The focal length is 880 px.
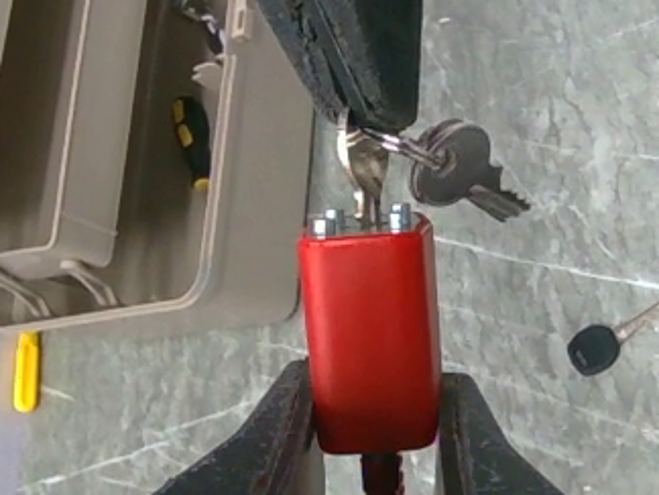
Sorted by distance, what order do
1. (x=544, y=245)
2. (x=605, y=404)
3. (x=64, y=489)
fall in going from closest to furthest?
(x=605, y=404) < (x=544, y=245) < (x=64, y=489)

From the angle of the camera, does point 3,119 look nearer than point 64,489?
Yes

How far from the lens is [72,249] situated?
540mm

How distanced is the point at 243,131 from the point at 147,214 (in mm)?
192

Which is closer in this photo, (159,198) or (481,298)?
(481,298)

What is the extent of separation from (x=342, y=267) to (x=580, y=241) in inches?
16.65

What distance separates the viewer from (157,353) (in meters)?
0.711

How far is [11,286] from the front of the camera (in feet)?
1.966

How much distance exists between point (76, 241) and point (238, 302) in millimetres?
107

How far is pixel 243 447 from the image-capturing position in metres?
0.105

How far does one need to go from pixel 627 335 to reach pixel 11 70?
1.440 ft

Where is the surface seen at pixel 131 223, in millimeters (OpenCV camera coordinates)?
(-163, -20, 758)

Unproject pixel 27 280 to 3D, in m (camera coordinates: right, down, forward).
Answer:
(-0.195, 0.022, 0.597)

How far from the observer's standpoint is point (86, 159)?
1.822ft

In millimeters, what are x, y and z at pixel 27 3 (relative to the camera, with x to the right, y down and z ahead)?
(-207, -169, 642)

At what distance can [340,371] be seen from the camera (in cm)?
12.0

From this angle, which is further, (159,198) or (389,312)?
(159,198)

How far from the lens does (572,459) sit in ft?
1.571

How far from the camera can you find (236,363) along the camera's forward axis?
0.656 meters

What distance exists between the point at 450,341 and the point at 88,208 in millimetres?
236

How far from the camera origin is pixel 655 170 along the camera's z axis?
0.498m

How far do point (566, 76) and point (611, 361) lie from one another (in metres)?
0.189

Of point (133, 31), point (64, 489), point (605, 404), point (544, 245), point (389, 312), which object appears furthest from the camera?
point (64, 489)
